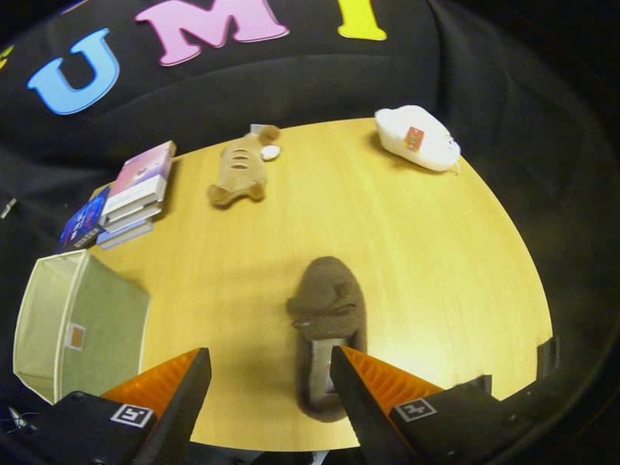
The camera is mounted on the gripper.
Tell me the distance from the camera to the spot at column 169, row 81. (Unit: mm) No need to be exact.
Somewhere near 503 millimeters.
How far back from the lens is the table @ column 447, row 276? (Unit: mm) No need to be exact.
The table @ column 447, row 276 sits about 337 millimeters away.
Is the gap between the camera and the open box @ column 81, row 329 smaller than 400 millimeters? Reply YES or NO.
YES
